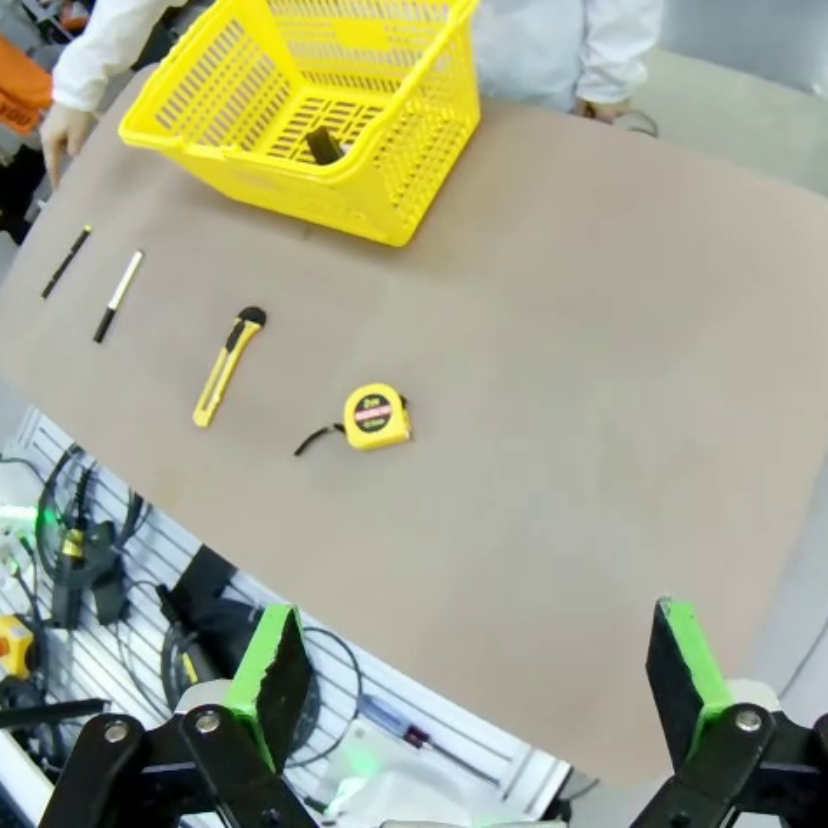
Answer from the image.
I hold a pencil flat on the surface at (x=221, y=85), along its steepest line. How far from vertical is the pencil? 8°
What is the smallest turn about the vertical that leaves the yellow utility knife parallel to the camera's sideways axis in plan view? 61°
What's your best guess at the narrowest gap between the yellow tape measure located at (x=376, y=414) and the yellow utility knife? 0.117 metres
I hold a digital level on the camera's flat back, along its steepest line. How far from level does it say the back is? 25°
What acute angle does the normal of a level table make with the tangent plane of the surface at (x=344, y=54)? 7°
